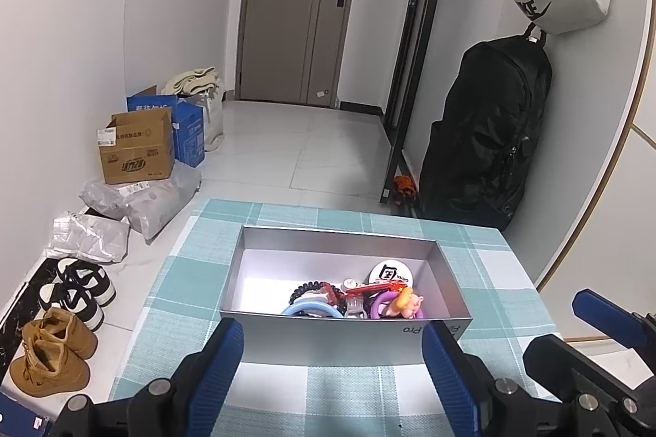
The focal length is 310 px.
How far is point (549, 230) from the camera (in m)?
0.46
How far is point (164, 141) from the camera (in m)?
0.88
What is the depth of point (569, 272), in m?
0.47
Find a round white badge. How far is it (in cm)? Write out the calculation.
Pixel: (388, 269)
Edge pixels: (372, 270), (411, 273)
Apparent size = √((411 − 372)² + (273 − 270)²) = 39 px
Real size ≈ 3.8 cm
Distance = focal length × real size / apparent size = 310 × 3.8 / 39 = 30.2 cm
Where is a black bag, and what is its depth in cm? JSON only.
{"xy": [477, 161], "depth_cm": 50.6}
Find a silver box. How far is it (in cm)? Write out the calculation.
Pixel: (271, 260)
Edge pixels: (342, 366), (350, 233)
Apparent size = √((350 − 342)² + (366 − 233)²) = 133 px
Real size ≈ 11.4 cm
Distance = focal length × real size / apparent size = 310 × 11.4 / 133 = 26.6 cm
